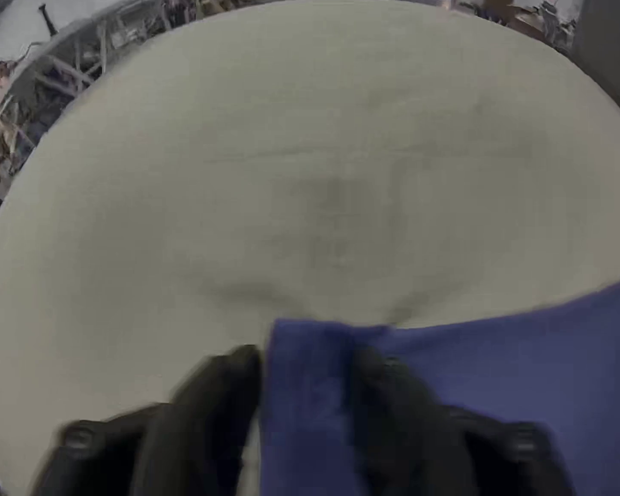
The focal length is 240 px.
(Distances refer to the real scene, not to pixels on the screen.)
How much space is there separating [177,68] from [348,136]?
1.104ft

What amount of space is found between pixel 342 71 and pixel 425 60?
11.5 cm

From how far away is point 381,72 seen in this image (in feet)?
0.65

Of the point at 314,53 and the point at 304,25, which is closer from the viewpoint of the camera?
the point at 314,53

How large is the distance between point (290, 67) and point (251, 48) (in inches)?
4.85

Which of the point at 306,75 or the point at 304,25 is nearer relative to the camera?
the point at 306,75

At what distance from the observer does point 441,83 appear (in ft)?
0.61

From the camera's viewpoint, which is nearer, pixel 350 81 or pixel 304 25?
pixel 350 81

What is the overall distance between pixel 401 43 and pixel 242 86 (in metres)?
0.23

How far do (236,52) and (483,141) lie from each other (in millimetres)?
338

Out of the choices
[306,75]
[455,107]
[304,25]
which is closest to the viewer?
[455,107]

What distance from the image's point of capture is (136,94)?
270mm

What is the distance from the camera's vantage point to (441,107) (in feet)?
0.55

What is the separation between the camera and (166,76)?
27.5 centimetres

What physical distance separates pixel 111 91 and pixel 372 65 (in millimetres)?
517

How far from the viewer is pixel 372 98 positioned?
0.584 feet

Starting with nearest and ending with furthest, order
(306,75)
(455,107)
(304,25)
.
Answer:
(455,107) → (306,75) → (304,25)

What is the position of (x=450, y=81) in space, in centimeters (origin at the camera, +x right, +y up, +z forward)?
(14.8, 17.0, 18.7)

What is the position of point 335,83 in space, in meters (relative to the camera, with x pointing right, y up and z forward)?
(0.025, 0.152, 0.193)

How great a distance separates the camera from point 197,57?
0.29m

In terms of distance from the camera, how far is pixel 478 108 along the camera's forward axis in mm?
165

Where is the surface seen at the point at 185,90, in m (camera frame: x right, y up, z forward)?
(-0.152, 0.194, 0.233)

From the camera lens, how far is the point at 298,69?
0.21 m
